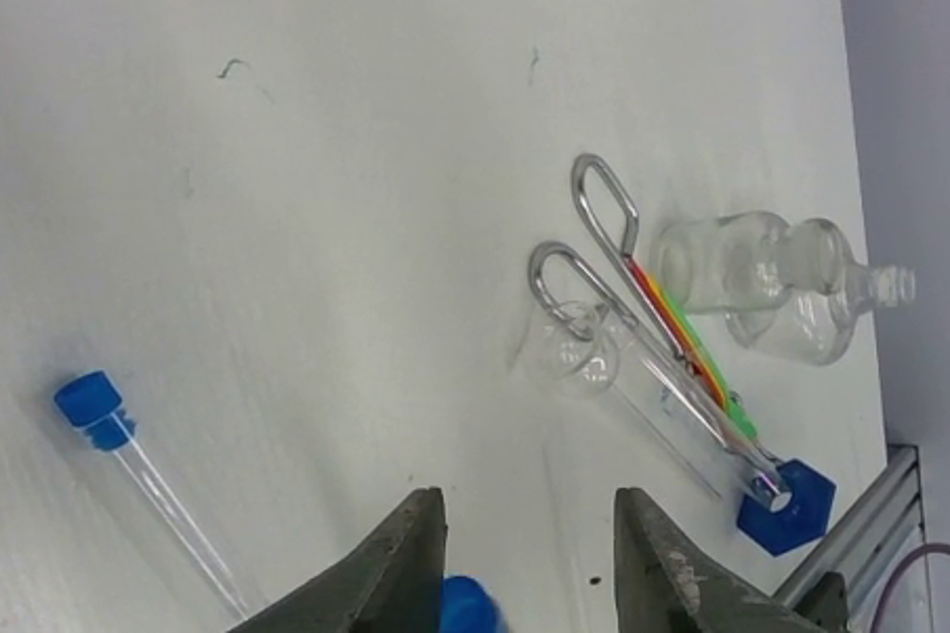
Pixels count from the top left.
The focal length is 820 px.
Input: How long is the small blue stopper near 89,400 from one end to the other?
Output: 1.9 cm
